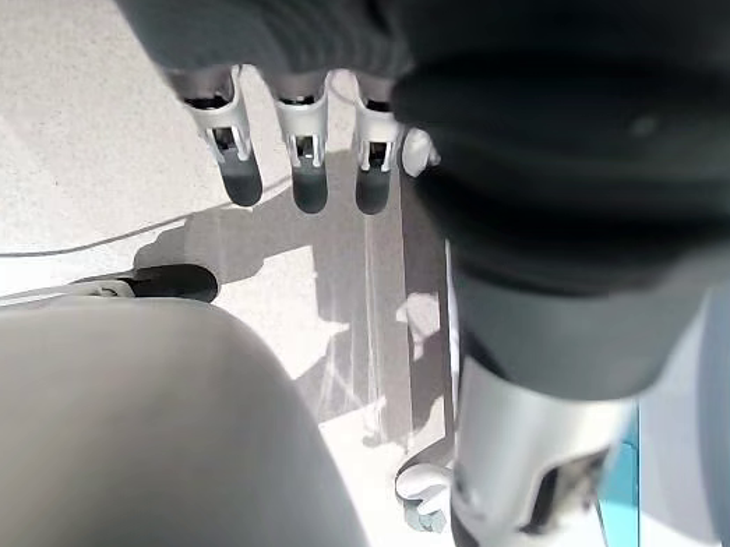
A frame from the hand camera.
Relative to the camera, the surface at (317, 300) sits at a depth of 67 centimetres.
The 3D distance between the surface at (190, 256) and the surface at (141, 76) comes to 24 centimetres.
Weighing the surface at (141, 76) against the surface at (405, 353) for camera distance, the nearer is the surface at (141, 76).
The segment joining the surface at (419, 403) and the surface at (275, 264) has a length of 35 centimetres.
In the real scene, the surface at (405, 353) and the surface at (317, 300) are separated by 18 centimetres, point to point.
